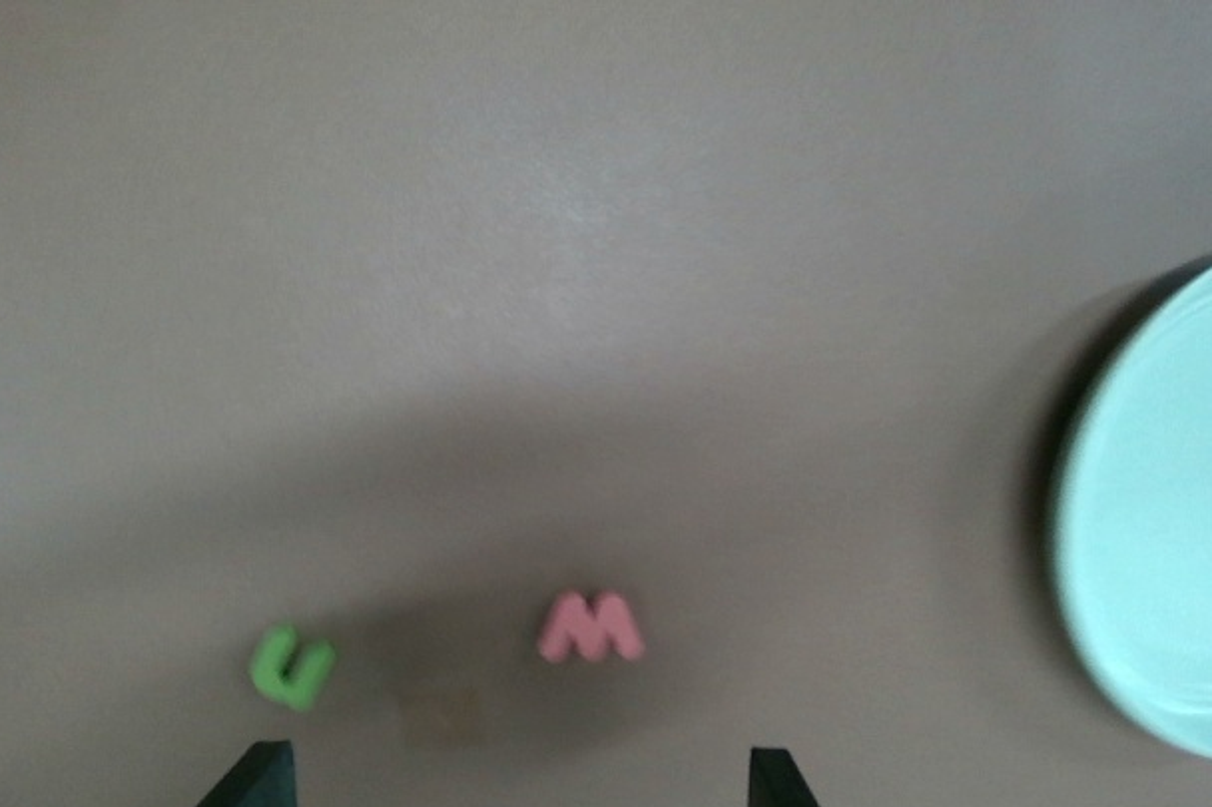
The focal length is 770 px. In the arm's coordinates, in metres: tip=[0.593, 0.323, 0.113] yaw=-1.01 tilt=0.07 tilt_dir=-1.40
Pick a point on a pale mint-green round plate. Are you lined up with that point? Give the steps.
Pale mint-green round plate: pixel (1135, 479)
Spot straight below the gripper: (525, 598)
Gap right in the image ≈ 0.230 m
Gap up in the image ≈ 0.039 m
Image right, in the arm's axes = (cos(yaw), sin(yaw)) = (cos(-1.01), sin(-1.01)) = (0.532, -0.847)
Image up, in the arm's axes = (-sin(yaw), cos(yaw)) = (0.847, 0.532)
Move = gap right × image right + gap up × image up = 0.230 × (0.532, -0.847) + 0.039 × (0.847, 0.532) = (0.155, -0.174) m
Target = tip + move = (0.593, 0.323) + (0.155, -0.174) = (0.748, 0.149) m
Length of the move = √(0.155² + (-0.174)²) = 0.233 m
Lined up (within 0.02 m)? 0.233 ≥ 0.02, so no
